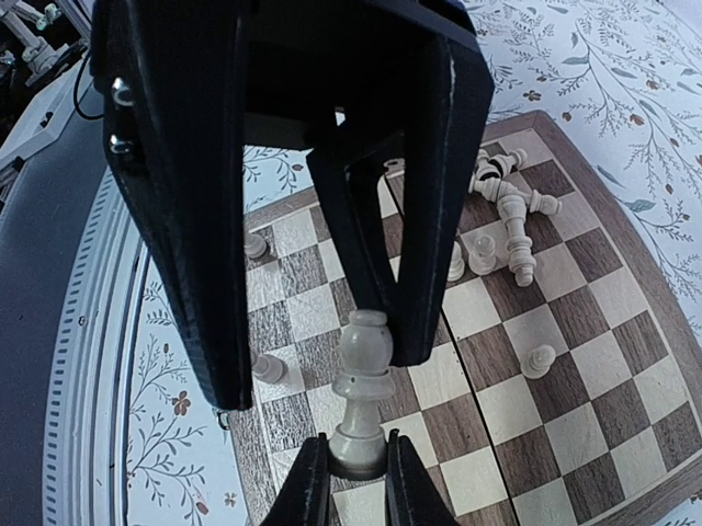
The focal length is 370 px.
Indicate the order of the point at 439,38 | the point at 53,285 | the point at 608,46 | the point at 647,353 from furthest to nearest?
the point at 53,285
the point at 608,46
the point at 647,353
the point at 439,38

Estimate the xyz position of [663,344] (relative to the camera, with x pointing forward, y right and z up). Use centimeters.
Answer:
(16.1, 17.9, -4.9)

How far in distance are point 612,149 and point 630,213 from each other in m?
0.065

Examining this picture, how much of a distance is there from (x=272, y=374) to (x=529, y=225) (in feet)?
0.592

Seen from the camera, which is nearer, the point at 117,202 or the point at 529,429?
the point at 529,429

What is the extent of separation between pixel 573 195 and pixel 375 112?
185mm

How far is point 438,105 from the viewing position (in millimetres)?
78

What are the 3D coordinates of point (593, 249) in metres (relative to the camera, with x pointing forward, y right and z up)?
(0.198, 0.149, 0.007)

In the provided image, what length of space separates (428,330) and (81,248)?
435 millimetres

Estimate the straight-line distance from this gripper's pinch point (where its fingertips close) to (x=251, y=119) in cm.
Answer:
9.9

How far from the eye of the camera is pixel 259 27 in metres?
0.066

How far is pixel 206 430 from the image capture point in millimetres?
232

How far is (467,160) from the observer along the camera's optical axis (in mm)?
82

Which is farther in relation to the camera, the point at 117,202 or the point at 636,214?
the point at 117,202

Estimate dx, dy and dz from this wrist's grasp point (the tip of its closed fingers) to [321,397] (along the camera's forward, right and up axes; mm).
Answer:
(108, -19, -25)

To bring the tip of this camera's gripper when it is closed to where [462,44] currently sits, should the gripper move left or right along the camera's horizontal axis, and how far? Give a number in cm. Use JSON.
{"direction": "right", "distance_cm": 2.6}

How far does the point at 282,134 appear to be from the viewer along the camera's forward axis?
112 mm

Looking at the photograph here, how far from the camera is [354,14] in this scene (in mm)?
67

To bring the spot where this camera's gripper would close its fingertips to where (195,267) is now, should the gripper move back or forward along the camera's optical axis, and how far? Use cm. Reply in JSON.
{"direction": "back", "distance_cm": 3.9}

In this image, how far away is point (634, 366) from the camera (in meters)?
0.162

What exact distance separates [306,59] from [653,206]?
27.9cm

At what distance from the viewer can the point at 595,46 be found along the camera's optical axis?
1.031ft

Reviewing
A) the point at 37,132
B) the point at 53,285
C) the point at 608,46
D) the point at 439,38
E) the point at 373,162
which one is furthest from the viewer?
the point at 37,132

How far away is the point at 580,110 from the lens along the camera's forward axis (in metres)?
0.278

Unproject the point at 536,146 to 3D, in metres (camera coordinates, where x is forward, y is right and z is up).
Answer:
(0.242, 0.134, 0.083)

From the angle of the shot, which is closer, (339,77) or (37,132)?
(339,77)

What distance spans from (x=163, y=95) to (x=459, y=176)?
0.206ft
